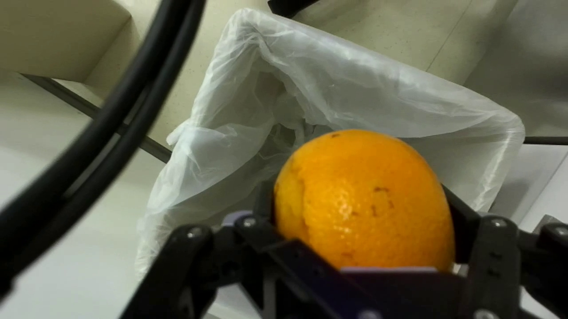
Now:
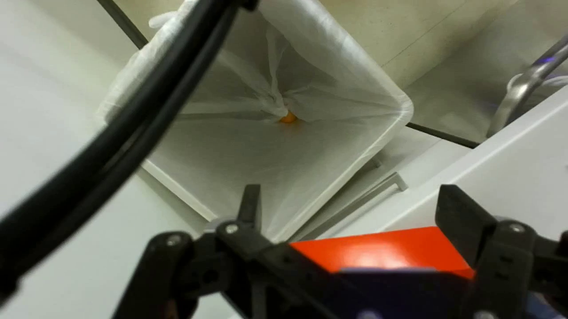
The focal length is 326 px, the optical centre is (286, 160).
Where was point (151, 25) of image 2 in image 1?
[169, 143]
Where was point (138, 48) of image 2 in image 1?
[164, 161]
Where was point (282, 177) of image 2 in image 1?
hidden
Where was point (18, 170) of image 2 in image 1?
out of view
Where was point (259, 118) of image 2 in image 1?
hidden
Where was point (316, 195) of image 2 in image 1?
hidden
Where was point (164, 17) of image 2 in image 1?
[179, 130]
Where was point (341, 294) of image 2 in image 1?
on the gripper
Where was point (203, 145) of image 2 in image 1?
hidden
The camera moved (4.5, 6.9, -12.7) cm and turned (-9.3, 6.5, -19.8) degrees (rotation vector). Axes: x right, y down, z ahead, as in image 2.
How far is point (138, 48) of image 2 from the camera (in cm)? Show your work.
Same point in image 1: (164, 161)
Lens distortion: small
Corrected for the turn = (164, 161) rotated by (9.3, -6.5, 19.8) degrees = (134, 56)
Shift in y = 56 - 48 = 8 px, too small to triangulate
Depth ≈ 112.9 cm
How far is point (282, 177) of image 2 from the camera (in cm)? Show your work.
Same point in image 1: hidden, so can't triangulate
Depth ≈ 78.0 cm
